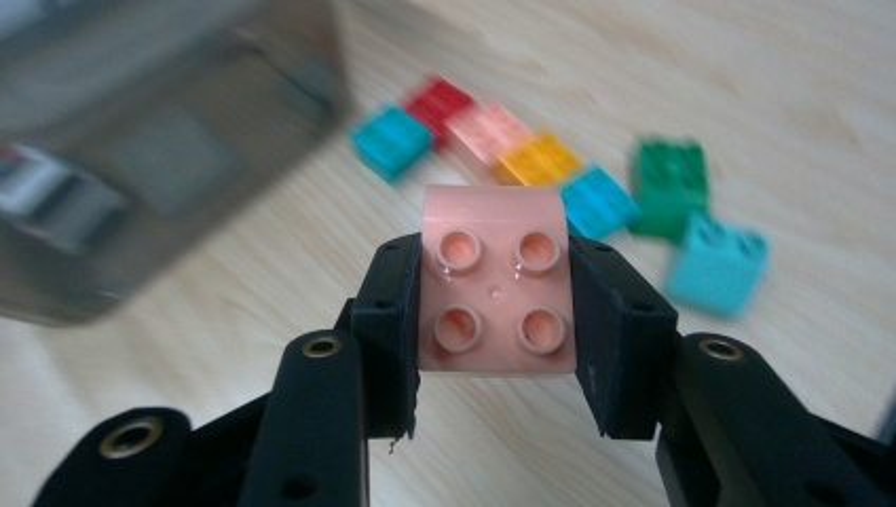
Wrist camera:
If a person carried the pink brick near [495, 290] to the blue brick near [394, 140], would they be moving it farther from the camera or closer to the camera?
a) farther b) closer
a
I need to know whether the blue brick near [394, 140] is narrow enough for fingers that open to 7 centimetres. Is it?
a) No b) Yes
b
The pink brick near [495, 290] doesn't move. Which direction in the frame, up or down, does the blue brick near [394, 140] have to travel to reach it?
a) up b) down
b
